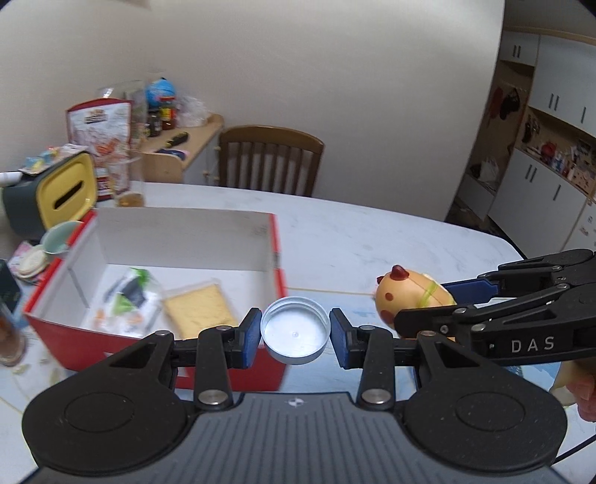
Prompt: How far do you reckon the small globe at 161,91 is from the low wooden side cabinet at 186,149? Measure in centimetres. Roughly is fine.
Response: 39 cm

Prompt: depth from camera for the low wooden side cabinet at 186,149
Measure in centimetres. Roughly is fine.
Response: 78 cm

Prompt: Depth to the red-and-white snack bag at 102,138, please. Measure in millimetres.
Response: 485 mm

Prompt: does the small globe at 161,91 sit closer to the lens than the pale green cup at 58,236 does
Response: Nope

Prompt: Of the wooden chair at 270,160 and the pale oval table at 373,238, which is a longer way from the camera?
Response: The wooden chair

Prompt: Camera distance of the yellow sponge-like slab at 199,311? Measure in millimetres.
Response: 333 mm

